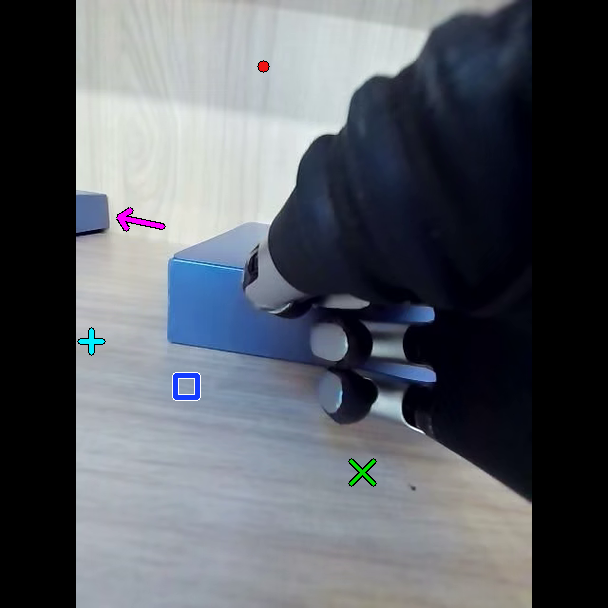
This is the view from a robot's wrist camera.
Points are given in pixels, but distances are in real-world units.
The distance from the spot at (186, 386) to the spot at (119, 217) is 27.5 cm.
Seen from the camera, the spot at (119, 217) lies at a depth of 31.9 cm.
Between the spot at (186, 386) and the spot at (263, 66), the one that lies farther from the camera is the spot at (263, 66).
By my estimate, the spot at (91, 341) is 14.8 cm from the camera.
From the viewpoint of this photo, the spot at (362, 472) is 9.7 cm away.
